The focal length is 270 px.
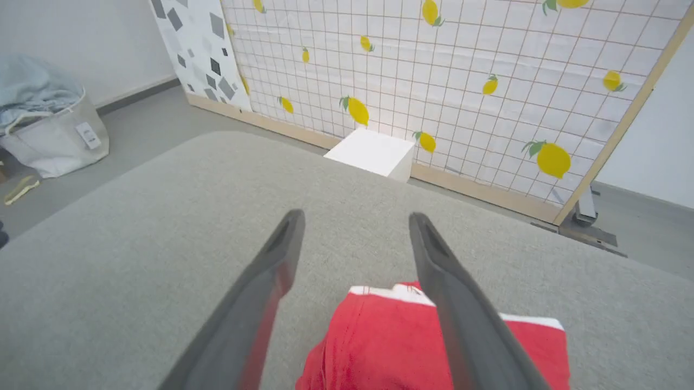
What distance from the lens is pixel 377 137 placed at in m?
0.912

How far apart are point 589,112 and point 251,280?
782 mm

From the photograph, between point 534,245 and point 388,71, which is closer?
point 534,245

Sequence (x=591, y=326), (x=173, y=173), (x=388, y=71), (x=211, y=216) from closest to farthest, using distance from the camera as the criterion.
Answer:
(x=591, y=326) → (x=211, y=216) → (x=173, y=173) → (x=388, y=71)

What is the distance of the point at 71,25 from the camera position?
49.57 inches

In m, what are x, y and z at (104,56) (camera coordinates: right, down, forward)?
(-1.348, -0.772, 1.425)

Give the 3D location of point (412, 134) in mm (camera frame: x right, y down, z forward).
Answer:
(211, -191, 857)

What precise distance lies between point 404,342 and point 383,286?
7.8cm

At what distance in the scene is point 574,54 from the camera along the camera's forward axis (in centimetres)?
53.7

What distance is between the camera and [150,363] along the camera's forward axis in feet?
0.698

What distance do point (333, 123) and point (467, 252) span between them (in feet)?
2.723

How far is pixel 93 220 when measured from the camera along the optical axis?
0.352 meters

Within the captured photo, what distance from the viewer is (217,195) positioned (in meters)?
0.367

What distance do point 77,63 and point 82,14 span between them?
24.3 cm

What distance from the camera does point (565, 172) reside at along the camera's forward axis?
67.0 cm

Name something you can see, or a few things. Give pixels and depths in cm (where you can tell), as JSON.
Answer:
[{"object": "lemon-print screen", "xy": [461, 81], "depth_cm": 68.9}, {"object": "laundry basket", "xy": [46, 130]}, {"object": "shorts", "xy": [374, 347], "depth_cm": 17.2}]

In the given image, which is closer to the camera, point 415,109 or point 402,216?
point 402,216

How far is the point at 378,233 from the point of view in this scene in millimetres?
305
